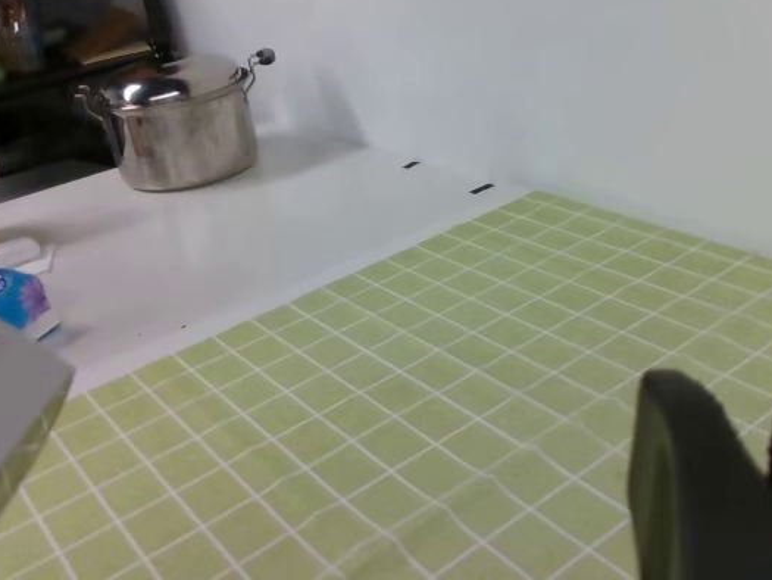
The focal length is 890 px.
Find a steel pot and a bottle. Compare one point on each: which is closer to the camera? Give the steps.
Steel pot: pixel (175, 119), depth ≈ 110.8 cm
Bottle: pixel (19, 34), depth ≈ 159.8 cm
Depths: 110.8 < 159.8
Closer to the camera: steel pot
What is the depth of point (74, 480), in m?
0.621
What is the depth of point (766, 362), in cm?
64.9
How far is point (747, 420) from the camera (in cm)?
59.3
